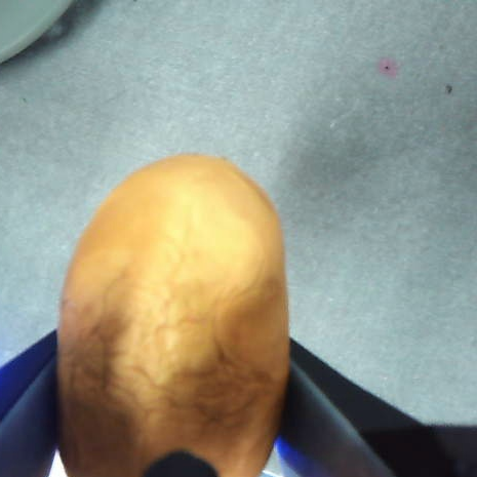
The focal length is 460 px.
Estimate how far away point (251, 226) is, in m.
0.091
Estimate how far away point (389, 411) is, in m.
0.087
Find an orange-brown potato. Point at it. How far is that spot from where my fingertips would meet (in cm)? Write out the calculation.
Where the fingertips would meet: at (173, 334), depth ≈ 13.4 cm
Orange-brown potato: at (173, 335), depth ≈ 8.1 cm
Forward = object depth − fingertip depth = 8.1 − 13.4 = -5.3 cm
Right of the fingertips ≈ 0.0 cm
Down from the fingertips ≈ -1.0 cm
Distance = √(forward² + right² + down²) = √((-5.3)² + 0.0² + (-1.0)²) = 5.4 cm
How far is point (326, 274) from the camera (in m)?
0.280
